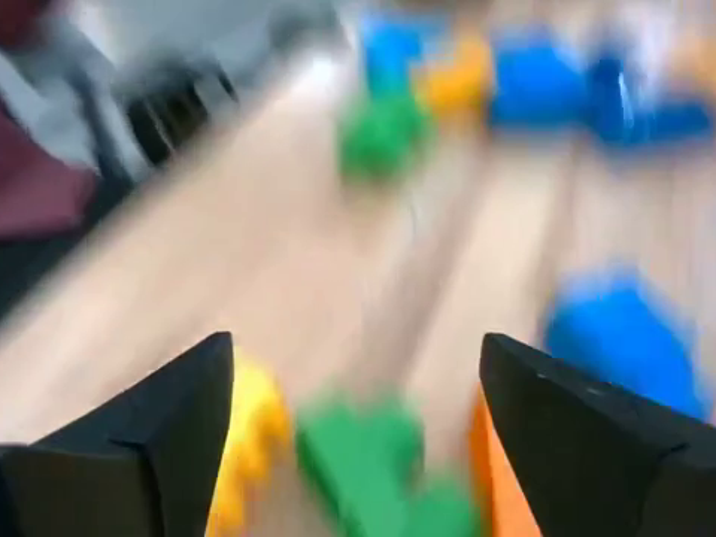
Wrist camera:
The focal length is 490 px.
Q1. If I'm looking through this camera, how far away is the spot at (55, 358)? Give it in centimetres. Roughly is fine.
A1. 21 cm.

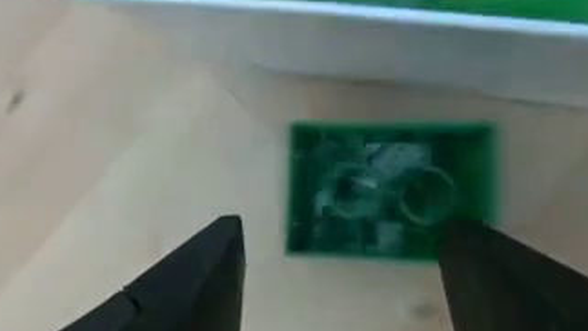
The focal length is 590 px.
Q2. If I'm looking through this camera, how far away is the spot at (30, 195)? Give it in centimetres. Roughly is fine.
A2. 18 cm.

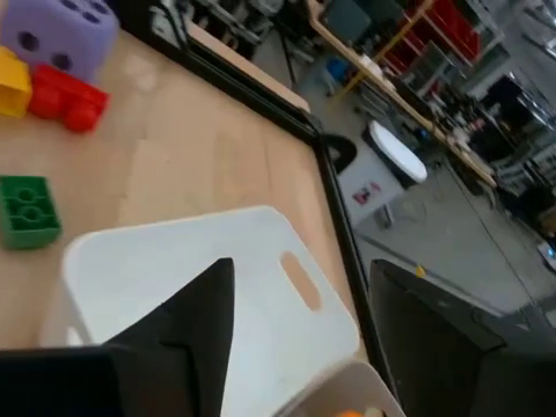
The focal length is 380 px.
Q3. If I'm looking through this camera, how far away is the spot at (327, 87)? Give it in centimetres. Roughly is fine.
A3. 381 cm.

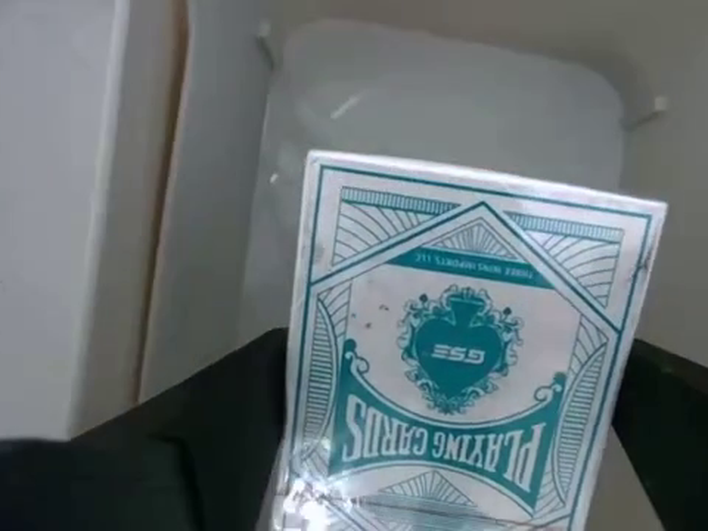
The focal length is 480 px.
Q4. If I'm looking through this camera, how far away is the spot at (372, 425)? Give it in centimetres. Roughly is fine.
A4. 9 cm.

